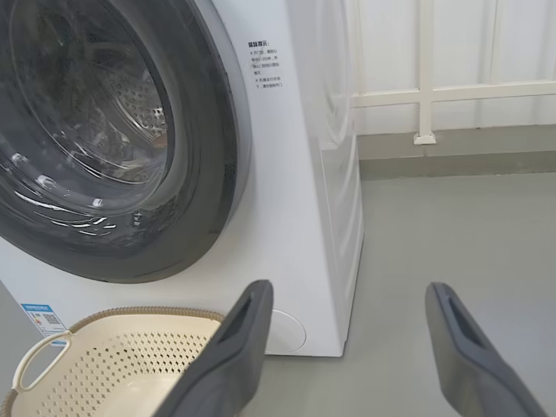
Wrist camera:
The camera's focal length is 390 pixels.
Query: depth from camera for the washing machine at (298, 182)
Result: 18.4 in
Query: camera to the cream basket at (69, 403) distance pls
Result: 23.9 in
Query: Work out how far the white railing at (541, 89) is from the washing machine at (298, 182).
Result: 40.2 in
Query: the camera and the white railing at (541, 89) less than 77 in apart?
Result: yes
Query: Of the spot at pixel (436, 30) and the spot at pixel (198, 30), which lies nearer to the camera?
Result: the spot at pixel (198, 30)
Query: Roughly how far is the spot at pixel (228, 99) from the cream basket at (69, 403) in the actual scene?
Result: 20.6 in
Query: need distance the spot at pixel (436, 30) to the spot at pixel (351, 331)
Result: 36.4 in
Query: What depth does the camera see the spot at pixel (449, 266) at?
Result: 30.8 in
